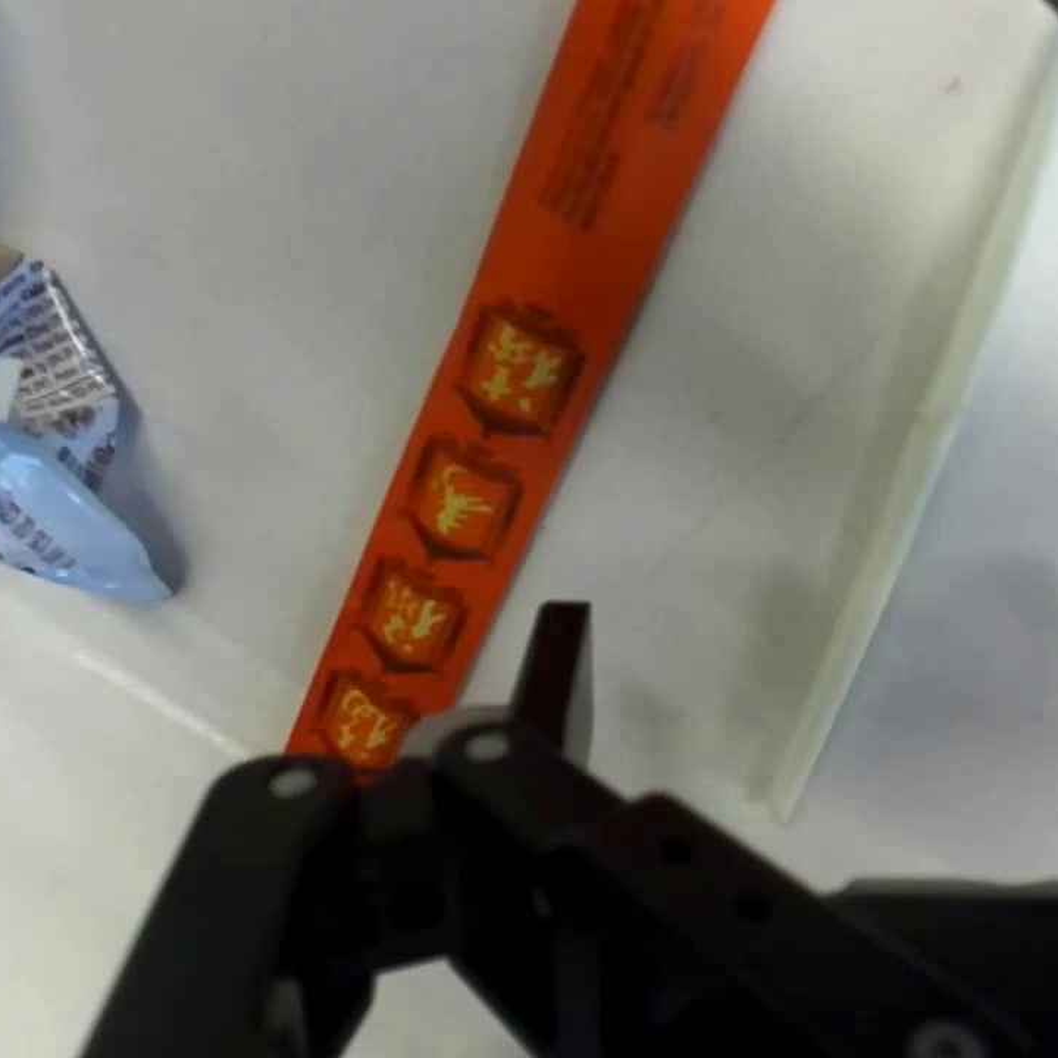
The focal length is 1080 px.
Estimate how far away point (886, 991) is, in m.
0.073
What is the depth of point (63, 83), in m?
0.188
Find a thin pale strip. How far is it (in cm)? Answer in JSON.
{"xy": [930, 443], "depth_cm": 18.5}
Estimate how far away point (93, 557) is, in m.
0.193
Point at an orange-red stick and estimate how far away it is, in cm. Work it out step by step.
Pixel: (534, 369)
Edge pixels: (449, 339), (592, 401)
Span in pixels = √((592 − 449)² + (401 − 339)²) = 156 px
Actual span ≈ 2.8 cm
Depth = focal length × actual span ÷ span in pixels = 1080 × 2.8 ÷ 156 = 19.4 cm
